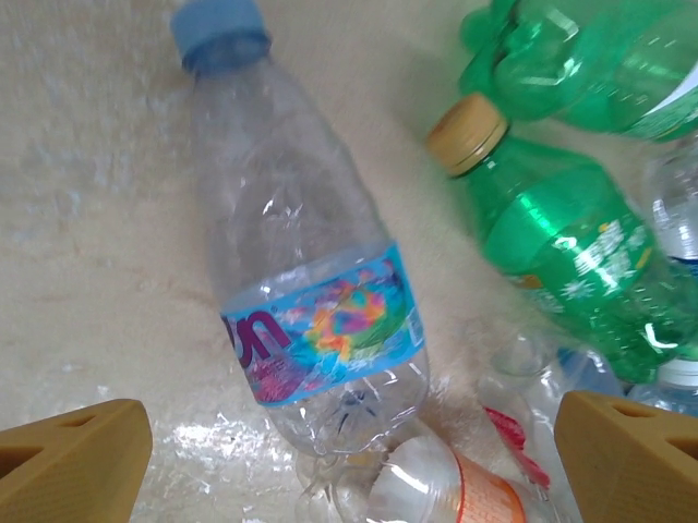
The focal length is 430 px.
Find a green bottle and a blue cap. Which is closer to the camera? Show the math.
Green bottle: at (549, 217), depth ≈ 16.2 cm
Blue cap: at (221, 35), depth ≈ 13.6 cm
Comparison: 13.6 < 16.2
Closer: blue cap
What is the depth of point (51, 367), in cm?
16.5
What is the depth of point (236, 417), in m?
0.188
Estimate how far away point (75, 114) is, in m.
0.159
